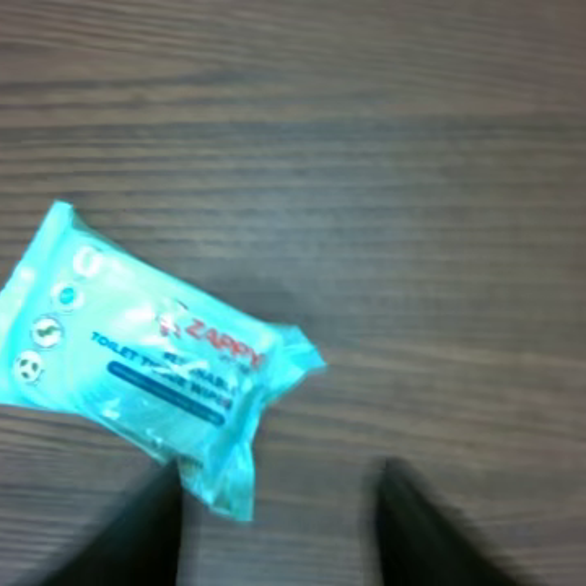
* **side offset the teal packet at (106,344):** Left by 6.9 cm.
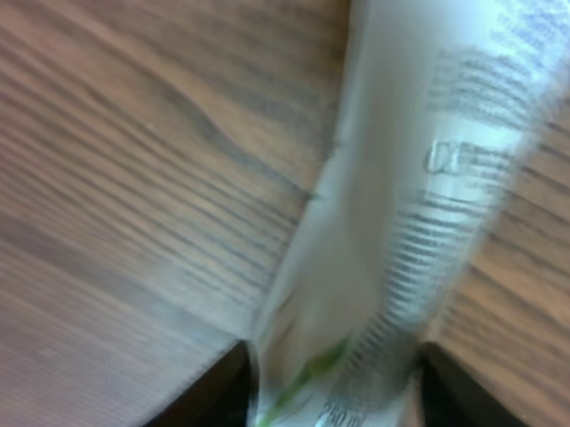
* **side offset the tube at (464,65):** Right by 3.3 cm.
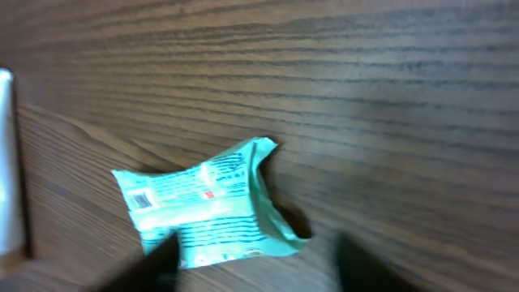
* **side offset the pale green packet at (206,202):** Left by 3.0 cm.
